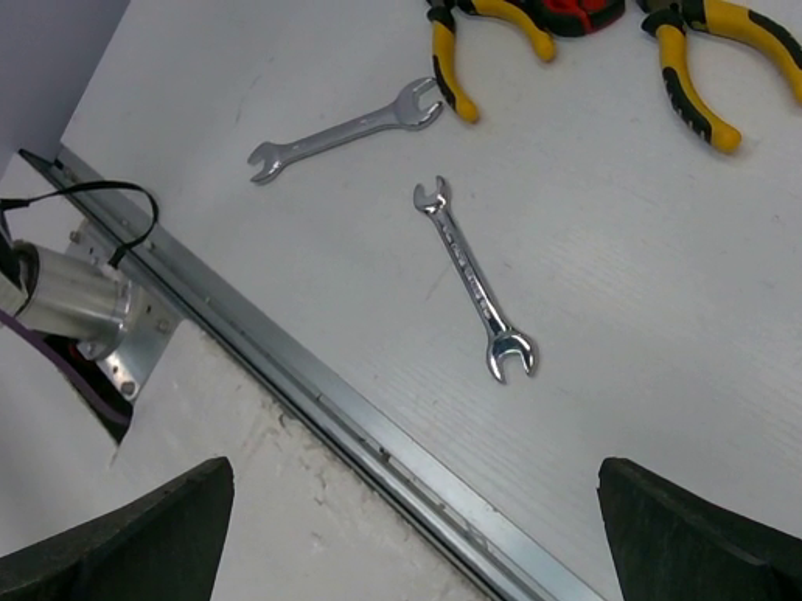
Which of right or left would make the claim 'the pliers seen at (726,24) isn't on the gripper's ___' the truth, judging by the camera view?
left
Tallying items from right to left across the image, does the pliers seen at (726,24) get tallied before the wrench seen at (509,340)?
yes
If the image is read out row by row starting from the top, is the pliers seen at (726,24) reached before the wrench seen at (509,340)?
yes
